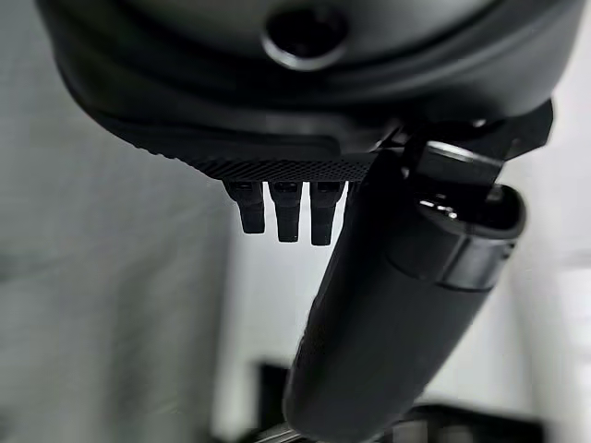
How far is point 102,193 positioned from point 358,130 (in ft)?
2.353

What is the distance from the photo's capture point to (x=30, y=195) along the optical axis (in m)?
0.527

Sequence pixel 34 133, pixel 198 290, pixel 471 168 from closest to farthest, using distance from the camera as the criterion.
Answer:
1. pixel 471 168
2. pixel 34 133
3. pixel 198 290

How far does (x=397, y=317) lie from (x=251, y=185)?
0.072 meters

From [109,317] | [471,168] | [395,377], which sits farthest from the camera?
[109,317]

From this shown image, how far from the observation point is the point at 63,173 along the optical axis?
0.561 metres

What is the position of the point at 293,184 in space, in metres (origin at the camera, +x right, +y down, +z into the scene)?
(-0.007, -0.020, 0.115)

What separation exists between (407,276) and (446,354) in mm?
30

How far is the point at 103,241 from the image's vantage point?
0.612 meters

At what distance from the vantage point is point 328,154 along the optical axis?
7.1 cm

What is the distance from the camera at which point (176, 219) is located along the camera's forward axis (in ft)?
2.375

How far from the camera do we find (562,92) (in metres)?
0.392

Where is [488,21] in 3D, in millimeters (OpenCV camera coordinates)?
(28, -33, 44)

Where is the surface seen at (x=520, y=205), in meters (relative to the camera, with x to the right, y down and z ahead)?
(0.049, -0.006, 0.065)

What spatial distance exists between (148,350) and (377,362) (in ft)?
2.525

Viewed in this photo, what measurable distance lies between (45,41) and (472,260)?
32.11 inches

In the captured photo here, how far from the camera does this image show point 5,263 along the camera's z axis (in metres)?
0.502

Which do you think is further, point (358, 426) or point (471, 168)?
point (358, 426)

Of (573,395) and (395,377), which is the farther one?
(573,395)

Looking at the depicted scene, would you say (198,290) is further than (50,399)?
Yes

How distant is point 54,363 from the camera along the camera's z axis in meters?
0.555

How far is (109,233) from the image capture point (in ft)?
2.031

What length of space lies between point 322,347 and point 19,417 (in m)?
0.769
